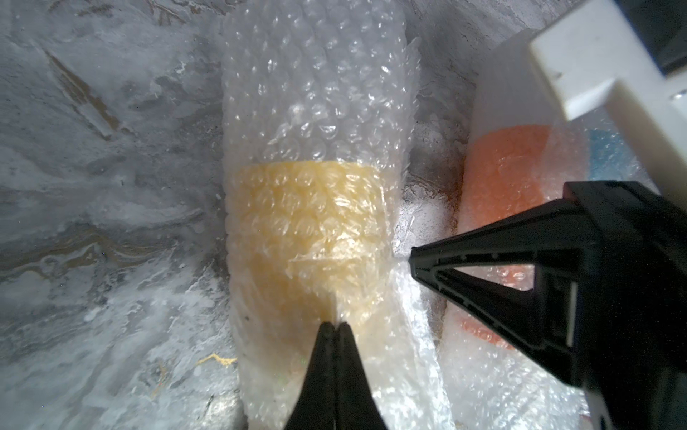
[request] What distance is pixel (299, 130) from the camera at?
[reply] Roughly 10.2 cm from the viewpoint.
[request] What distance is pixel (72, 347) from the camera at?
[reply] Roughly 12.6 cm from the viewpoint.
[request] What distance is pixel (579, 257) from the camera at?
[reply] Roughly 8.7 cm from the viewpoint.
[request] What distance is pixel (426, 32) from the camera at?
[reply] Roughly 25.7 cm from the viewpoint.
[request] What distance is pixel (416, 165) from the camera at?
[reply] Roughly 23.4 cm from the viewpoint.
